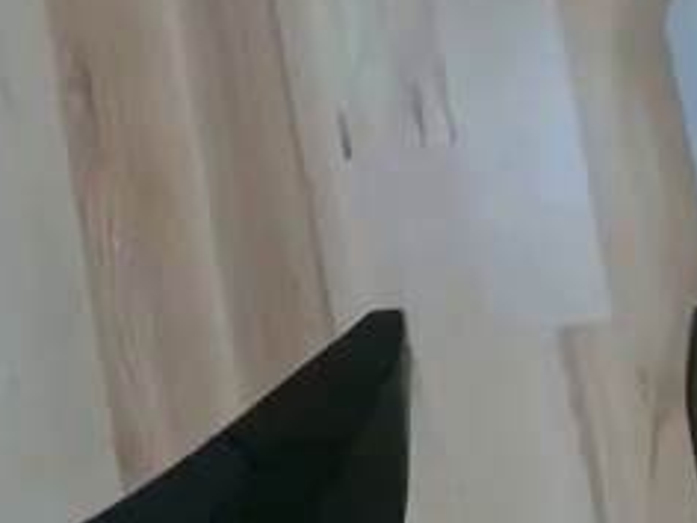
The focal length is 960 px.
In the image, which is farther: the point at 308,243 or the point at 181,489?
the point at 308,243

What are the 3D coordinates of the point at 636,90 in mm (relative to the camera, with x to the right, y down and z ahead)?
(104, -62, 330)

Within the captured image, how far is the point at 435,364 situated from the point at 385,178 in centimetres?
6.7

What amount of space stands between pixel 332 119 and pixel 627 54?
109 millimetres

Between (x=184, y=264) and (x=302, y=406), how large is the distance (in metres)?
0.26

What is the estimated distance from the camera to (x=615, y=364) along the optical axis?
33.2cm

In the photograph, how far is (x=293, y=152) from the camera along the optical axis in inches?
13.20

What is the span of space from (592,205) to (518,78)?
5.3cm

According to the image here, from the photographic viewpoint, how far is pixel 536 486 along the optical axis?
333mm

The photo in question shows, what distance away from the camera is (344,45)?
0.33m

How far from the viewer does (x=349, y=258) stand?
13.19 inches

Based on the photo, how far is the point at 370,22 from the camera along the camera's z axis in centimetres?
33.4

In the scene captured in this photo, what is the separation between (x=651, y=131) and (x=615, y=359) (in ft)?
0.27

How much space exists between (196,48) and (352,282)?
98mm

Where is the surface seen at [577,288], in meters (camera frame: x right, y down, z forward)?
(0.082, 0.009, 0.332)

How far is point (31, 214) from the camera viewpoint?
13.33 inches

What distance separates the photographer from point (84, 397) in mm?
339

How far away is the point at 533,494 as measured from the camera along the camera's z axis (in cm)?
33.3

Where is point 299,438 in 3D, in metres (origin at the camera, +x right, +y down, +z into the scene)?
(-0.003, 0.013, 0.074)

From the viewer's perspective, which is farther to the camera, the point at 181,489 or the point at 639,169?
the point at 639,169
